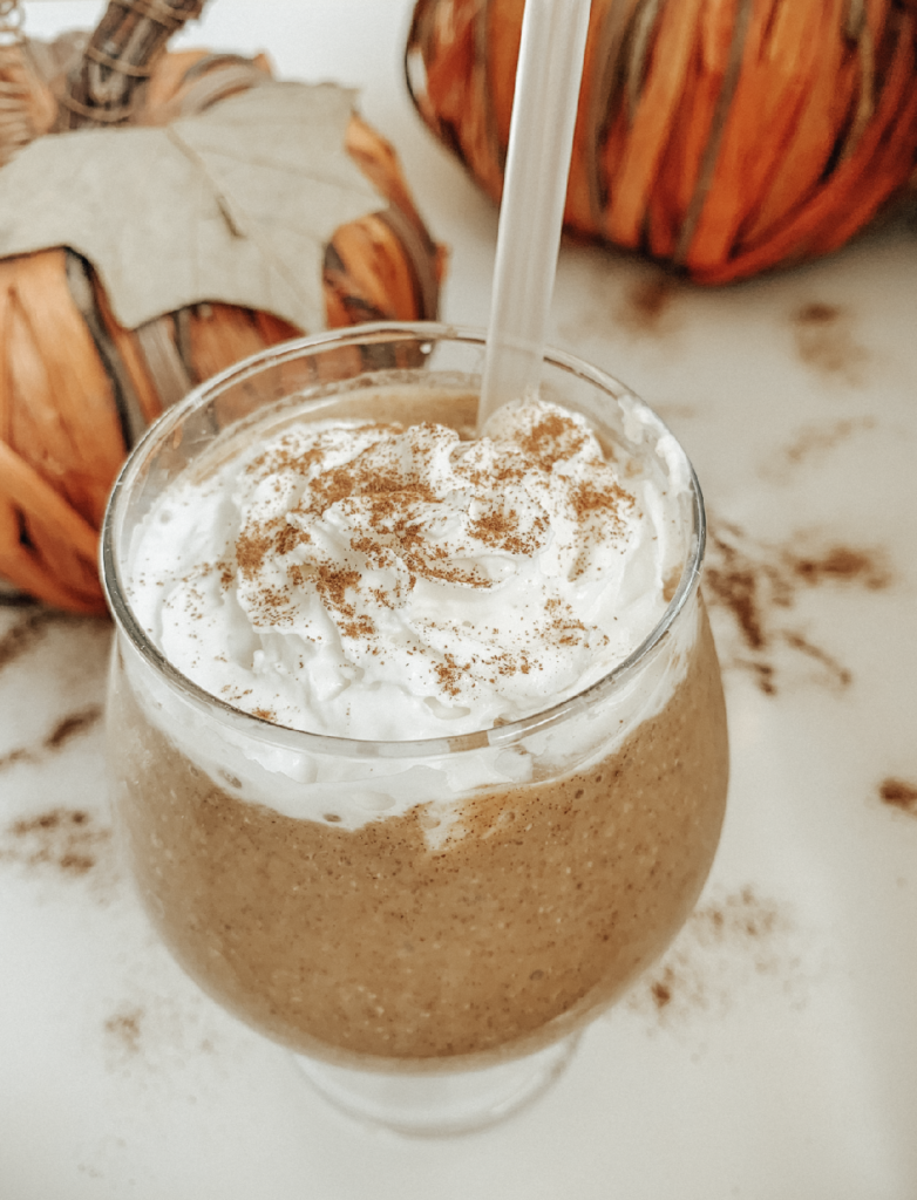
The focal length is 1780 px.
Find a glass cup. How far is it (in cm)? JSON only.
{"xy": [445, 822], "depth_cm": 22.1}
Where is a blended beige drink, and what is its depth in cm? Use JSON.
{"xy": [419, 713], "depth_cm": 22.0}
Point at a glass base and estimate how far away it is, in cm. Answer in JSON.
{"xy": [439, 1093], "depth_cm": 29.6}
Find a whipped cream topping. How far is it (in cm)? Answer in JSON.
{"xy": [407, 573], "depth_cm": 23.0}
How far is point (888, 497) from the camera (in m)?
0.370
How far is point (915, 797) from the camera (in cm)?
32.1
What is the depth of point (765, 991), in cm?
29.9
